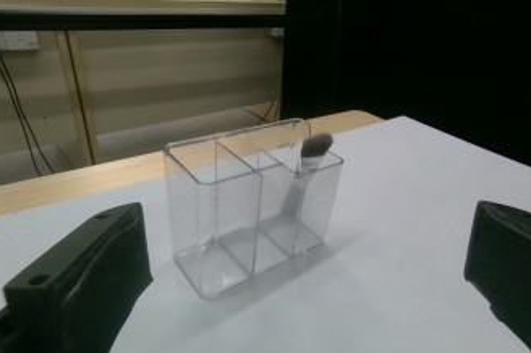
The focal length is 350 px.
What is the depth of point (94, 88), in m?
1.312
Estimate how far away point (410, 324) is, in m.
0.255
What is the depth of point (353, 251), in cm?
31.7
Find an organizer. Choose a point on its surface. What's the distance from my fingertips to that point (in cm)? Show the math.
Where the fingertips would meet: pixel (301, 217), depth ≈ 11.4 cm
Organizer: pixel (250, 206), depth ≈ 23.4 cm
Forward = object depth − fingertip depth = 23.4 − 11.4 = 12.0 cm
Right of the fingertips ≈ -2.4 cm
Down from the fingertips ≈ 0.0 cm
Distance = √(forward² + right² + down²) = √(12.0² + (-2.4)² + 0.0²) = 12.2 cm
